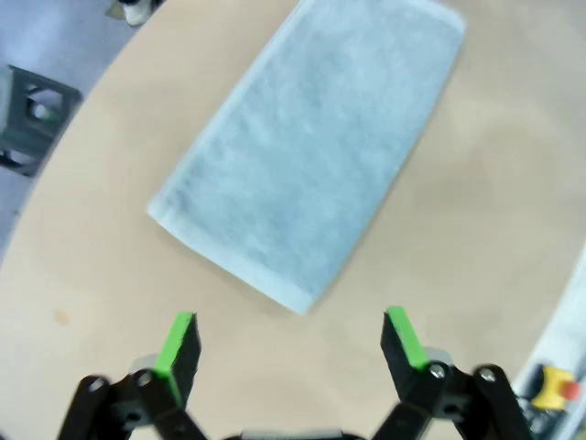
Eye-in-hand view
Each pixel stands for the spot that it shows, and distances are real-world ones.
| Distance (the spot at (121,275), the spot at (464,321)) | 34.9 cm |
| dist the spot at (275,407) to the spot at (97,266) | 22.0 cm |
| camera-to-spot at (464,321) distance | 31.3 cm |
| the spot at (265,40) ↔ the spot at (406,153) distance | 17.4 cm |
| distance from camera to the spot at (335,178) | 29.4 cm |
